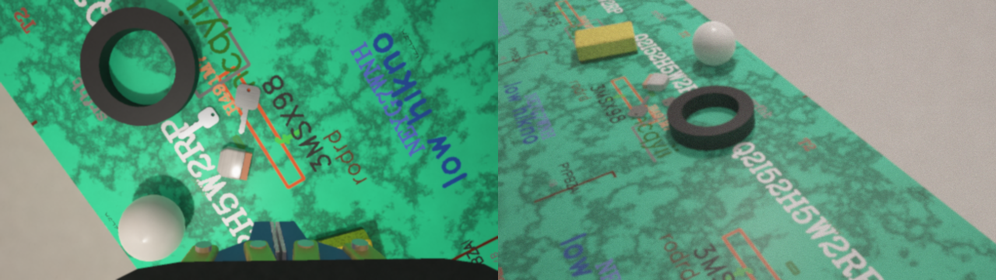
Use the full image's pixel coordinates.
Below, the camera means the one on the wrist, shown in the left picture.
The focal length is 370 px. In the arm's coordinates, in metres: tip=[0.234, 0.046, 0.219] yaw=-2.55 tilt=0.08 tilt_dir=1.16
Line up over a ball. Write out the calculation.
Ball: pixel (151, 228)
Going straight down, the gripper lands at: (270, 123)
Offset right in the image ≈ -0.112 m
Offset up in the image ≈ -0.090 m
Image right, in the arm's axes = (cos(yaw), sin(yaw)) = (cos(-2.55), sin(-2.55)) = (-0.830, -0.558)
Image up, in the arm's axes = (-sin(yaw), cos(yaw)) = (0.558, -0.830)
Move = offset right × image right + offset up × image up = -0.112 × (-0.830, -0.558) + (-0.090) × (0.558, -0.830) = (0.043, 0.137) m
Target = tip + move = (0.234, 0.046) + (0.043, 0.137) = (0.277, 0.183) m
Length of the move = √(0.043² + 0.137²) = 0.144 m
Lined up already (within 0.02 m)? 0.144 ≥ 0.02, so no
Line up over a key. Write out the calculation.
Key: pixel (246, 101)
Going straight down, the gripper lands at: (270, 123)
Offset right in the image ≈ -0.024 m
Offset up in the image ≈ 0.025 m
Image right, in the arm's axes = (cos(yaw), sin(yaw)) = (cos(-2.55), sin(-2.55)) = (-0.830, -0.558)
Image up, in the arm's axes = (-sin(yaw), cos(yaw)) = (0.558, -0.830)
Move = offset right × image right + offset up × image up = -0.024 × (-0.830, -0.558) + 0.025 × (0.558, -0.830) = (0.034, -0.007) m
Target = tip + move = (0.234, 0.046) + (0.034, -0.007) = (0.268, 0.039) m
Length of the move = √(0.034² + (-0.007)²) = 0.035 m
Lined up already (within 0.02 m)? 0.035 ≥ 0.02, so no
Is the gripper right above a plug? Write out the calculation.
Plug: pixel (234, 162)
Going straight down, the gripper lands at: (270, 123)
Offset right in the image ≈ -0.036 m
Offset up in the image ≈ -0.038 m
Image right, in the arm's axes = (cos(yaw), sin(yaw)) = (cos(-2.55), sin(-2.55)) = (-0.830, -0.558)
Image up, in the arm's axes = (-sin(yaw), cos(yaw)) = (0.558, -0.830)
Move = offset right × image right + offset up × image up = -0.036 × (-0.830, -0.558) + (-0.038) × (0.558, -0.830) = (0.009, 0.052) m
Target = tip + move = (0.234, 0.046) + (0.009, 0.052) = (0.243, 0.098) m
Length of the move = √(0.009² + 0.052²) = 0.053 m
Lined up (within 0.02 m)? 0.053 ≥ 0.02, so no
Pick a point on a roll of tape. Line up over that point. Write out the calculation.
Roll of tape: pixel (101, 76)
Going straight down, the gripper lands at: (270, 123)
Offset right in the image ≈ -0.167 m
Offset up in the image ≈ 0.051 m
Image right, in the arm's axes = (cos(yaw), sin(yaw)) = (cos(-2.55), sin(-2.55)) = (-0.830, -0.558)
Image up, in the arm's axes = (-sin(yaw), cos(yaw)) = (0.558, -0.830)
Move = offset right × image right + offset up × image up = -0.167 × (-0.830, -0.558) + 0.051 × (0.558, -0.830) = (0.167, 0.051) m
Target = tip + move = (0.234, 0.046) + (0.167, 0.051) = (0.401, 0.097) m
Length of the move = √(0.167² + 0.051²) = 0.175 m
Lined up already (within 0.02 m)? 0.175 ≥ 0.02, so no
